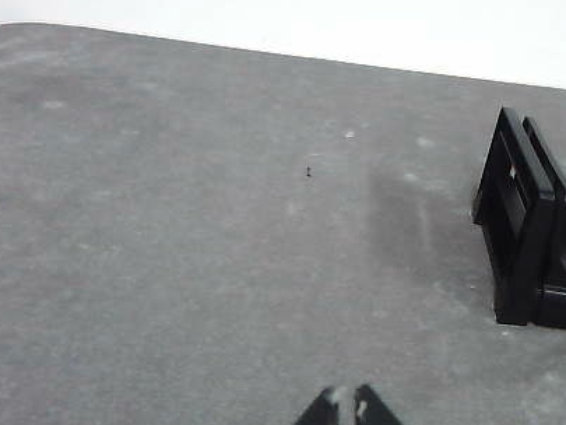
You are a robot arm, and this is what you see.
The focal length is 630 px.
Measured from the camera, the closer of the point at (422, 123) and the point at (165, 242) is the point at (165, 242).
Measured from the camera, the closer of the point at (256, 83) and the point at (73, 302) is the point at (73, 302).
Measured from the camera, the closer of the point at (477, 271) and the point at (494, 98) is the point at (477, 271).
